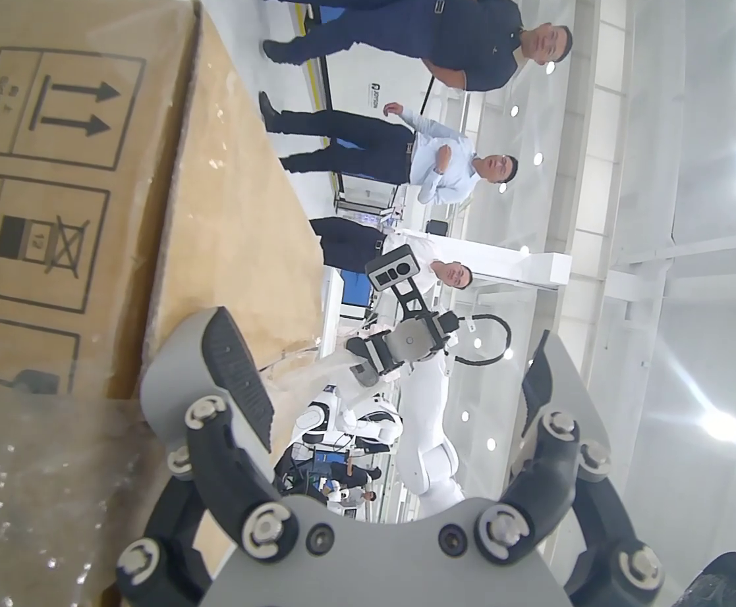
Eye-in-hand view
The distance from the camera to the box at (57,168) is 0.08 m.
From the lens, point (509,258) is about 4.74 m away.
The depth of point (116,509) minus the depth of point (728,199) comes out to -2.98 m.
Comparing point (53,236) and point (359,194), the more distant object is point (359,194).
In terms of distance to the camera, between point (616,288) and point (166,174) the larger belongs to point (616,288).
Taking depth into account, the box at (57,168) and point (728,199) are 5.27 m apart.
